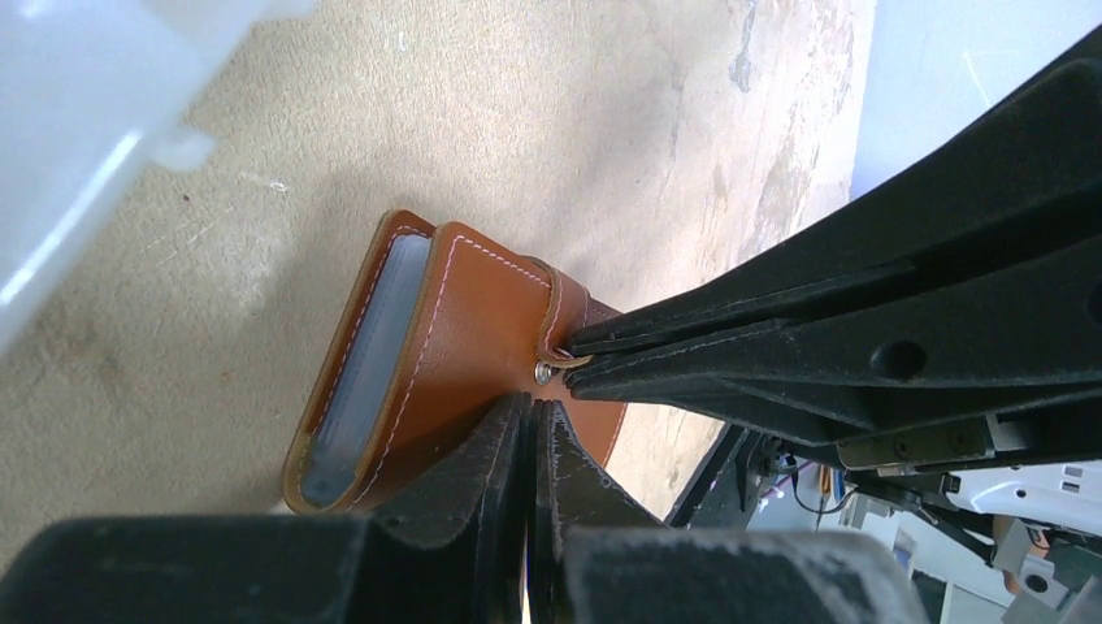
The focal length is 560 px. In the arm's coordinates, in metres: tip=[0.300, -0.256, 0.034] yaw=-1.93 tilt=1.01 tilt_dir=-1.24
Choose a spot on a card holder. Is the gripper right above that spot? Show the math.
Card holder: at (460, 319)
Going straight down, the gripper lands at: (449, 379)
Offset right in the picture ≈ -0.020 m
Offset up in the picture ≈ 0.029 m
Picture right, in the arm's axes = (cos(yaw), sin(yaw)) = (cos(-1.93), sin(-1.93)) = (-0.352, -0.936)
Picture up, in the arm's axes = (-sin(yaw), cos(yaw)) = (0.936, -0.352)
Move = offset right × picture right + offset up × picture up = -0.020 × (-0.352, -0.936) + 0.029 × (0.936, -0.352) = (0.034, 0.009) m
Goal = tip + move = (0.300, -0.256) + (0.034, 0.009) = (0.334, -0.247) m
Distance to move = √(0.034² + 0.009²) = 0.035 m
Lined up (within 0.02 m)? 0.035 ≥ 0.02, so no
